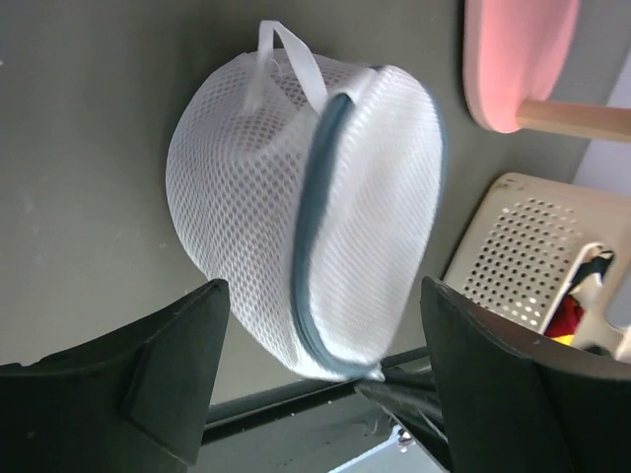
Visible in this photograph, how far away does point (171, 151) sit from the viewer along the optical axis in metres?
0.211

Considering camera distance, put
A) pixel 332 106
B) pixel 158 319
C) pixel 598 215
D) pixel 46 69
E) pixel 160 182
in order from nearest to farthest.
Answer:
pixel 158 319 < pixel 332 106 < pixel 46 69 < pixel 160 182 < pixel 598 215

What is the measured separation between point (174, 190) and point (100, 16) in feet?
0.286

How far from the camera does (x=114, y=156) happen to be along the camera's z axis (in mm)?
205

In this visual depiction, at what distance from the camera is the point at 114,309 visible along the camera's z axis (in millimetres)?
236

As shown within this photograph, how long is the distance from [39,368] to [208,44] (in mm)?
198

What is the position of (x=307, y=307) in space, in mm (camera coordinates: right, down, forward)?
(-6, 30, 164)

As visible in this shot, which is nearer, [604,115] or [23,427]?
[23,427]

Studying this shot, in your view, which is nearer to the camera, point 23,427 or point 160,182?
point 23,427

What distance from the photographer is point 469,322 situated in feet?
0.318

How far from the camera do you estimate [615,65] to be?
0.604m

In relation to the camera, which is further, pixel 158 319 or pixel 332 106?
pixel 332 106

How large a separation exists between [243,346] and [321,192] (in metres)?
0.207

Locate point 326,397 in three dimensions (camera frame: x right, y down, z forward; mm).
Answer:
(7, 179, 428)

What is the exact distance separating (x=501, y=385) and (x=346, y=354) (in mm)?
123

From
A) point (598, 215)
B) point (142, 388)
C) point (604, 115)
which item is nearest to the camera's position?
point (142, 388)

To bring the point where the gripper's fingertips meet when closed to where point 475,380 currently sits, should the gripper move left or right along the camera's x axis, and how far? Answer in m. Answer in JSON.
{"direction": "right", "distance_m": 0.037}

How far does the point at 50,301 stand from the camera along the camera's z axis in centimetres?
21.1

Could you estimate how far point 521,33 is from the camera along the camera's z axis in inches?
14.08

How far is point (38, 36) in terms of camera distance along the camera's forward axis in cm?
16.8

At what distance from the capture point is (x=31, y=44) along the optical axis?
168mm

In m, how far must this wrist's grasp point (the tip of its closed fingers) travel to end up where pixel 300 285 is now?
0.013

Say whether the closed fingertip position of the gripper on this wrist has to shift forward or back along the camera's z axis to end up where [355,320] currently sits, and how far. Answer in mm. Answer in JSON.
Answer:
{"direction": "forward", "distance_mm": 50}

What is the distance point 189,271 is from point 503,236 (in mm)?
361

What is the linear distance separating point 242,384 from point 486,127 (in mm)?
346

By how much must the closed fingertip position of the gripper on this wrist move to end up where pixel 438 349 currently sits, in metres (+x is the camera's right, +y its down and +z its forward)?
(0.037, 0.017, -0.026)

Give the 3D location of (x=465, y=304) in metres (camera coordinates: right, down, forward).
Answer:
(0.043, 0.020, 0.112)
